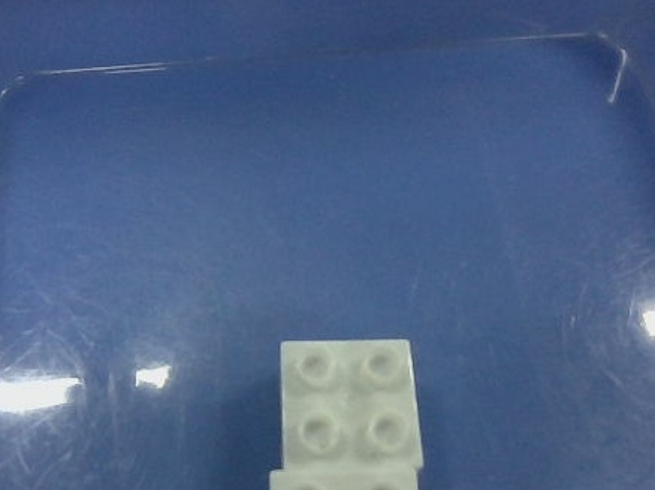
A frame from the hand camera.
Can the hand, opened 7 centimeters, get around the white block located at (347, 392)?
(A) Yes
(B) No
A
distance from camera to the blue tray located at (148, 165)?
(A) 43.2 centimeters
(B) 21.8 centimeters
B
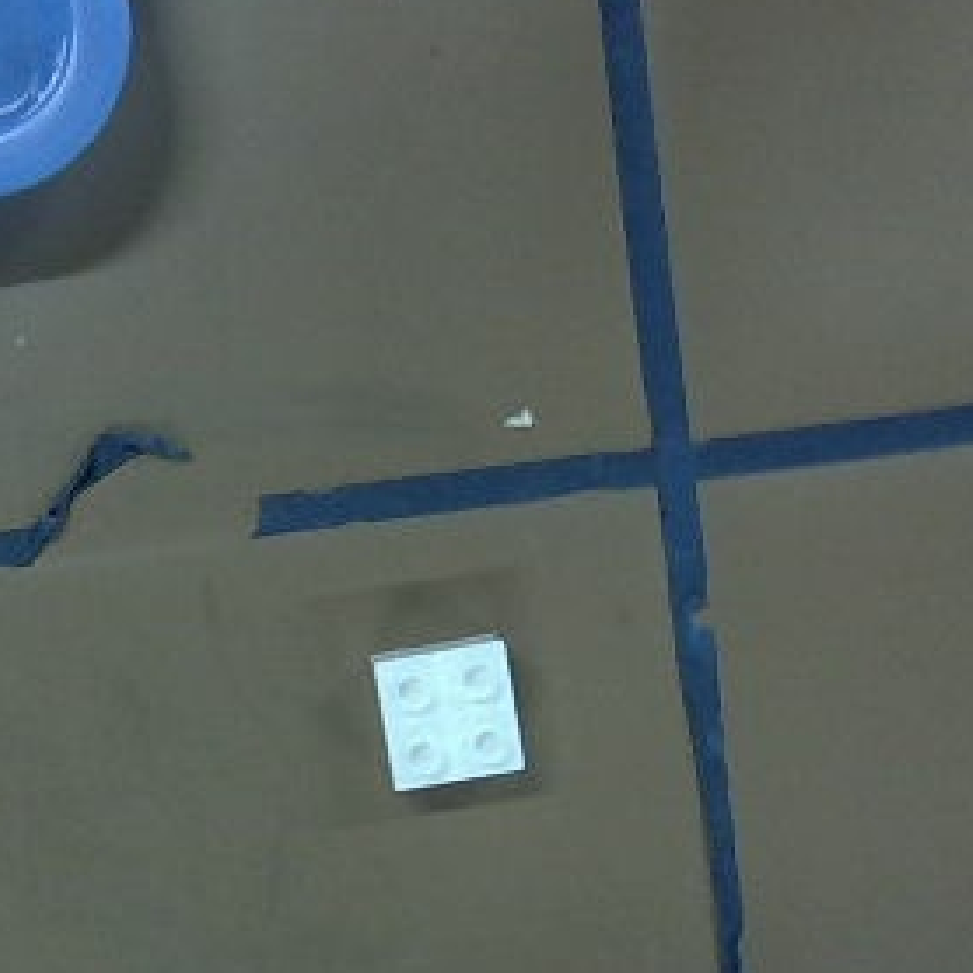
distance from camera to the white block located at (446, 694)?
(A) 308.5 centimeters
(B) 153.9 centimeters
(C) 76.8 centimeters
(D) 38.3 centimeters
D
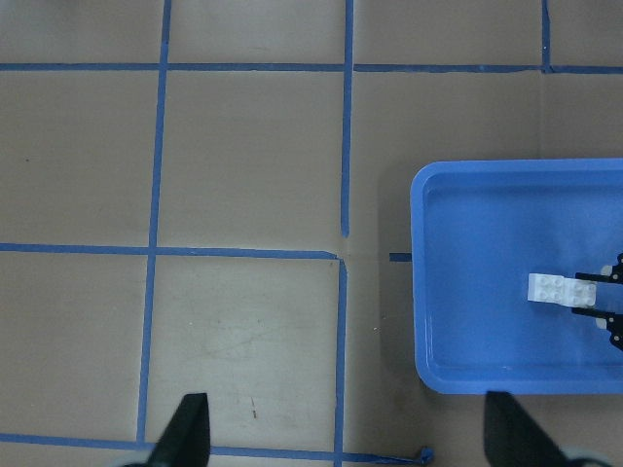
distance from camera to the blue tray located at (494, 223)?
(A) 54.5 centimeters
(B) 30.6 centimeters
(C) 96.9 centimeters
A
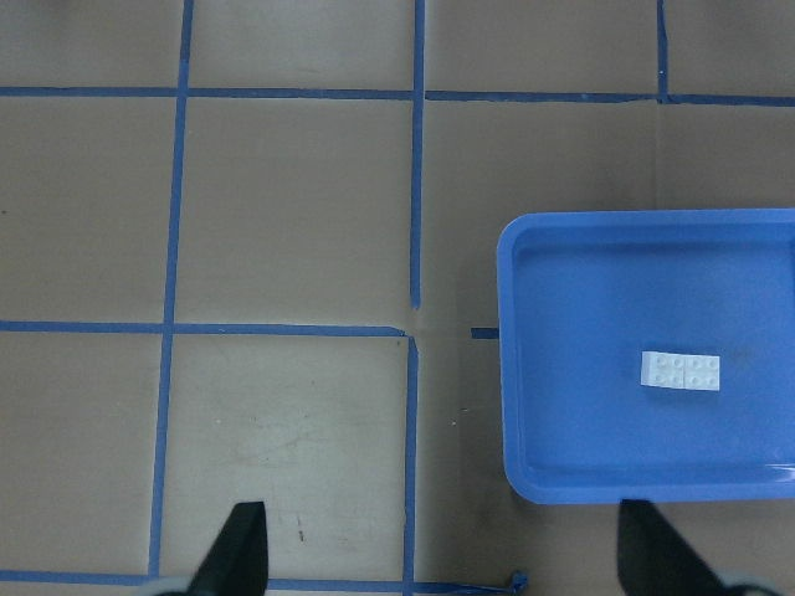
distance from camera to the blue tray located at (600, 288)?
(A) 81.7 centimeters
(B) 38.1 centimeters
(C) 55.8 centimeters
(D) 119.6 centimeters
C
